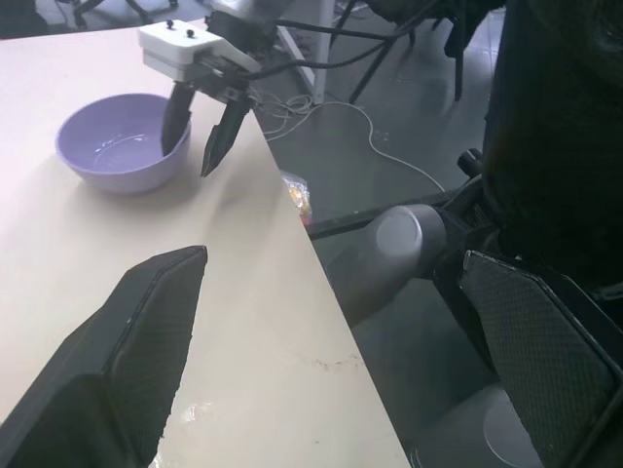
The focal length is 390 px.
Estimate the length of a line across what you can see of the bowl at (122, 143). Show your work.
Physical size ≈ 12.5 cm
Opposite edges: (55, 143), (188, 143)
Size in pixels = 188 - 55 = 133 px
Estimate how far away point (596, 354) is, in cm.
6.0
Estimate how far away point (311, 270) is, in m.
0.367
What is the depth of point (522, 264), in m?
0.083
